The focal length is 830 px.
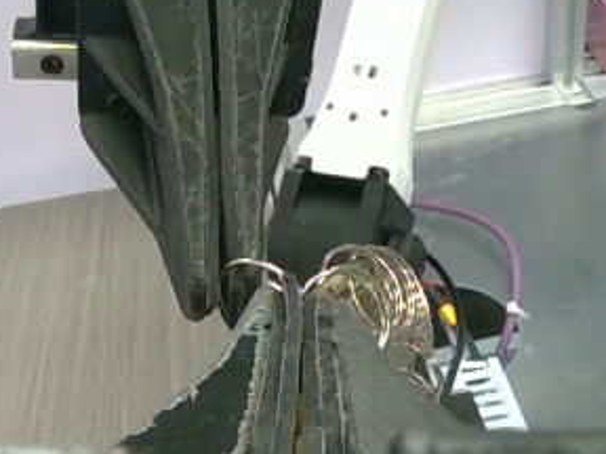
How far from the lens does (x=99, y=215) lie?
29.00 inches

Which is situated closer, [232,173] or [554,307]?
[232,173]

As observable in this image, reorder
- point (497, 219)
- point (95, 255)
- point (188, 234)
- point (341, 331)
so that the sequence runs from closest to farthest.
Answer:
point (341, 331)
point (188, 234)
point (497, 219)
point (95, 255)

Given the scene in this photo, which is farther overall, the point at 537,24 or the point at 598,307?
the point at 537,24

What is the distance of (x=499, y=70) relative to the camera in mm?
789

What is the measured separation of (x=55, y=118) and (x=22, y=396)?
282 mm

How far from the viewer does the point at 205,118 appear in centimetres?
16.2

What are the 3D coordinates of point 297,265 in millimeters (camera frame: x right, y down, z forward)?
(-3, 21, 459)

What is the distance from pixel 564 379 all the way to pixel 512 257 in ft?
0.38

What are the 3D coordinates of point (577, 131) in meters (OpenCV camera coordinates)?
(0.245, -0.085, 0.727)

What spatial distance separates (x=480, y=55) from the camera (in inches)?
30.63

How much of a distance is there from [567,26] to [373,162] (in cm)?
38.2

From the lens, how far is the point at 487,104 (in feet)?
2.53

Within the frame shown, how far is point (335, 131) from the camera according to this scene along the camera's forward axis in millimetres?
477

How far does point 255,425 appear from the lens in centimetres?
8.7

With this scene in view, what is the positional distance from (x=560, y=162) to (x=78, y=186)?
44.9cm

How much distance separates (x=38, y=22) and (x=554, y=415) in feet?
1.33

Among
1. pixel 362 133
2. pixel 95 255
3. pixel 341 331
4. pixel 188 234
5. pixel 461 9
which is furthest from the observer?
pixel 461 9

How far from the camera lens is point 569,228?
0.63m

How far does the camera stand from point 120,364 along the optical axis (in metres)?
0.59

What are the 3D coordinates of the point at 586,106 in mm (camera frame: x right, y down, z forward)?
(262, -112, 754)

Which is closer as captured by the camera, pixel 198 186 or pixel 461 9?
pixel 198 186

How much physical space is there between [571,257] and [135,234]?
357mm
